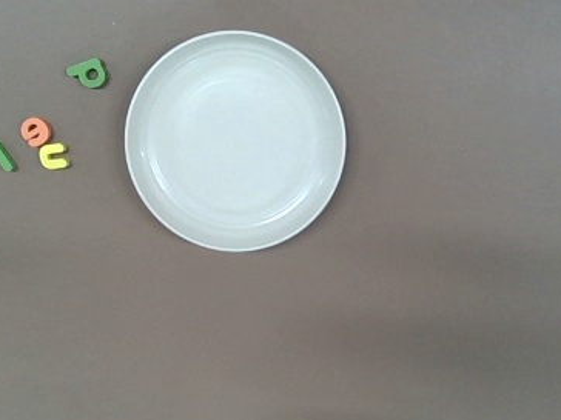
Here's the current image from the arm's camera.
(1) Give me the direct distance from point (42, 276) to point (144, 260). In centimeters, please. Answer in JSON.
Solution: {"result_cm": 10.6}
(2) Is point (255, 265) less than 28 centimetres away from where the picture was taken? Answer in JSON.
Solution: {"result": false}
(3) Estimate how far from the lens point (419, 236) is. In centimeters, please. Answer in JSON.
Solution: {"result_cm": 58.5}
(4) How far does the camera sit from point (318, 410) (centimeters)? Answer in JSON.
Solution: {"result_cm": 62.6}
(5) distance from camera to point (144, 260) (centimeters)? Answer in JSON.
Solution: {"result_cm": 58.8}
